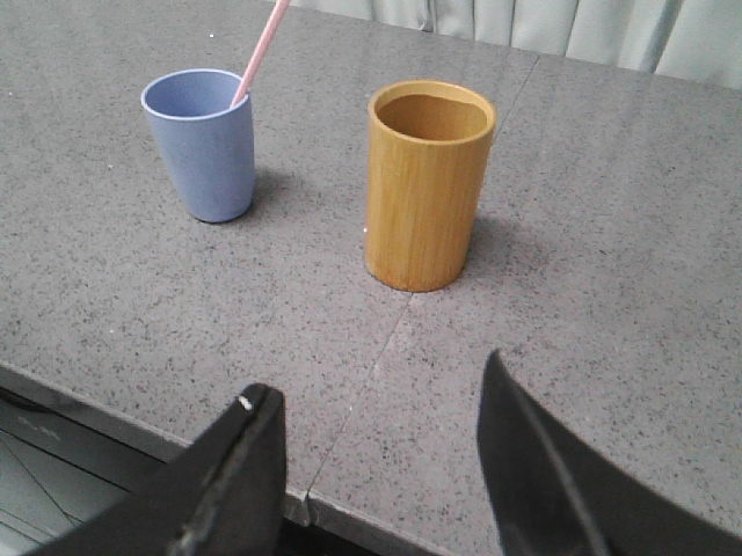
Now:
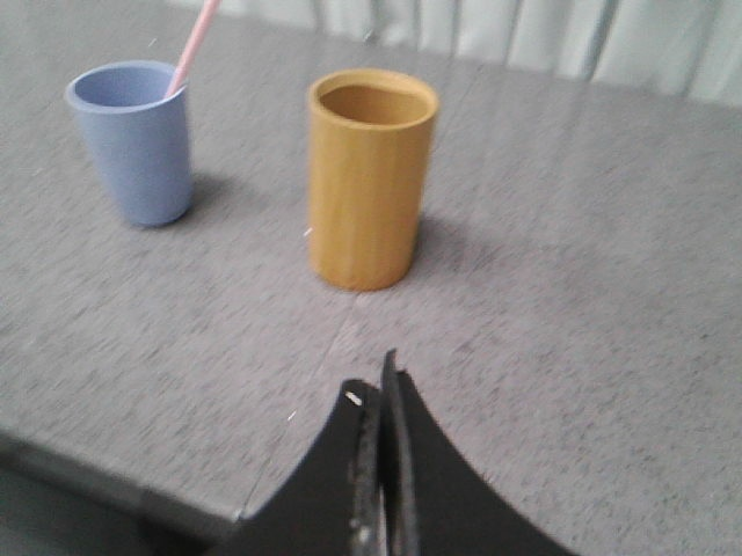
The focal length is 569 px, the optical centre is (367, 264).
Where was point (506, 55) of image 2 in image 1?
[563, 46]
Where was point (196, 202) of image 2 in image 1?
[258, 197]
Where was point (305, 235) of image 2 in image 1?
[361, 234]
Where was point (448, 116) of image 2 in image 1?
[503, 112]
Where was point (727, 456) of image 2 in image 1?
out of view
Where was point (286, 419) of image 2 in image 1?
[346, 411]
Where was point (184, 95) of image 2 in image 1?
[249, 103]
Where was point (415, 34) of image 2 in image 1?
[471, 24]
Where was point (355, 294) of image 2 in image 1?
[409, 295]
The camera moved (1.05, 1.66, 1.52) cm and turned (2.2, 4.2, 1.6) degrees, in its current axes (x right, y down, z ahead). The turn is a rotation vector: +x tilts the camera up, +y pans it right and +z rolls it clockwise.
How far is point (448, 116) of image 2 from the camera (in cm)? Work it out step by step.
In image 1: (503, 112)
Lens distortion: small
With the camera's turn undone = (503, 112) rotated by (-2.2, -4.2, -1.6) degrees = (455, 134)
Shift in y = 134 - 116 = 18 px
Pixels from centre = 134 - 264 = -130 px
Depth = (focal length * move down - pixels from centre * move ahead) / shift = (569 * 1.66 - (-130) * 1.52) / 18 = (944.54 - (-197.6)) / 18 = 1142.14 / 18 = 63.5 cm
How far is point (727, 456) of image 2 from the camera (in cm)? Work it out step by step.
In image 1: out of view, so can't triangulate
Depth by eye: about 32.6 cm
